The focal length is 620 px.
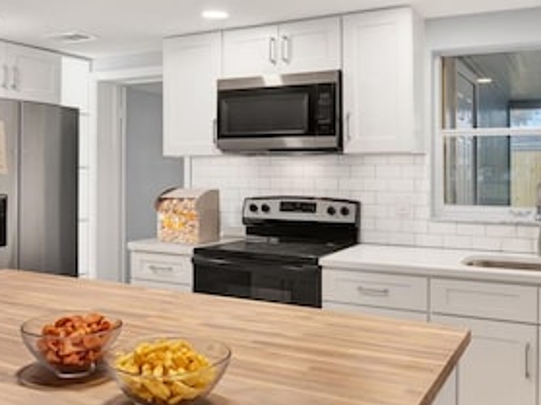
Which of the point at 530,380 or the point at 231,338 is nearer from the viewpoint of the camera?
the point at 231,338

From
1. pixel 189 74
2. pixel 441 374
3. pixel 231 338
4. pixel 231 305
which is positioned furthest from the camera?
pixel 189 74

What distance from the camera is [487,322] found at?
278 centimetres

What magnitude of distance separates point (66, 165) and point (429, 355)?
358 centimetres

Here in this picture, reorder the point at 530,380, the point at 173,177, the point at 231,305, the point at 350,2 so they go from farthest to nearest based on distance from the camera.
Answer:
the point at 173,177
the point at 350,2
the point at 530,380
the point at 231,305

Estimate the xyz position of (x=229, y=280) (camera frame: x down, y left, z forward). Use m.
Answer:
(0.43, 0.23, 3.44)

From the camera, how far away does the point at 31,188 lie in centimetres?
413

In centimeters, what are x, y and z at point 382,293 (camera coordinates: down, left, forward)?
(44, -55, 303)

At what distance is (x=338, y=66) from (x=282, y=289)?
130 centimetres

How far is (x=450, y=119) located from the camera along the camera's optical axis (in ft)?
12.0

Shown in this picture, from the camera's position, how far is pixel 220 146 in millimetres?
3810

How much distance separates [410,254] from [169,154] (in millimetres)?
1745

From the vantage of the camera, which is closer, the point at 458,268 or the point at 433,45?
the point at 458,268

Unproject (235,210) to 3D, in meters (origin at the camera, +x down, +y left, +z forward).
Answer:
(0.05, 0.24, 4.19)

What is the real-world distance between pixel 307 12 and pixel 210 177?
138 centimetres

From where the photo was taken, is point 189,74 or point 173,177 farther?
point 173,177

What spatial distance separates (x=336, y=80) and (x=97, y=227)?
2.48 m

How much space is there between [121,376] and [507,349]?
216 centimetres

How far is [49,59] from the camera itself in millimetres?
4466

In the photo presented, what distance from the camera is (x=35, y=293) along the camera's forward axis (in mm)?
2056

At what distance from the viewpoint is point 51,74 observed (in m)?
4.49

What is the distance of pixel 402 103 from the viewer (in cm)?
333

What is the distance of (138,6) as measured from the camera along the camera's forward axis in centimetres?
330
